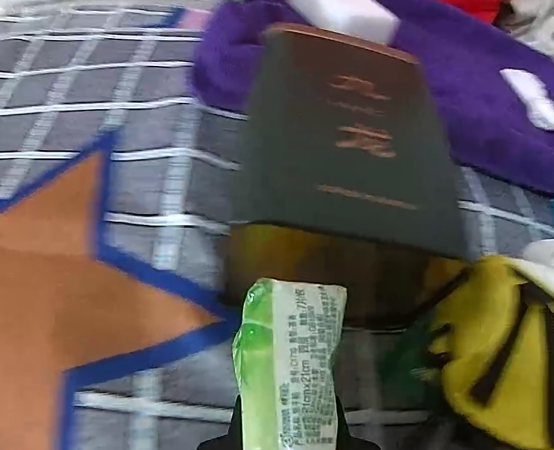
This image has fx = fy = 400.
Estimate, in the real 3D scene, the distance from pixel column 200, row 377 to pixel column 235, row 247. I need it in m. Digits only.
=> 0.053
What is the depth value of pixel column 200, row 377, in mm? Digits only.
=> 133
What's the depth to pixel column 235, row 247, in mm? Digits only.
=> 116
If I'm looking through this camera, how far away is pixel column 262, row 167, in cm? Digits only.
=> 11.4
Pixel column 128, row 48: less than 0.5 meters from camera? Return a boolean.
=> True
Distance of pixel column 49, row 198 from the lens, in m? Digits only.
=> 0.163
